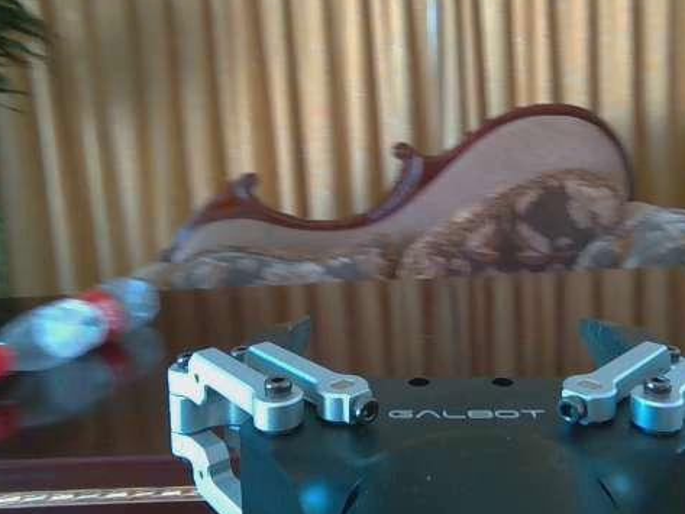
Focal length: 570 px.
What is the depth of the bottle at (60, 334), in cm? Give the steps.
Physical size ≈ 6.4 cm
Endpoints: (47, 304), (71, 358)
Size in the image = √((71 − 47)² + (358 − 304)²) = 59 px
Depth = focal length × physical size ÷ size in the image = 570 × 6.4 ÷ 59 = 61.8 cm
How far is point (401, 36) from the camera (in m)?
2.455
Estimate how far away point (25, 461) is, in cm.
43.6
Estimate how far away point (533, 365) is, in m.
0.545
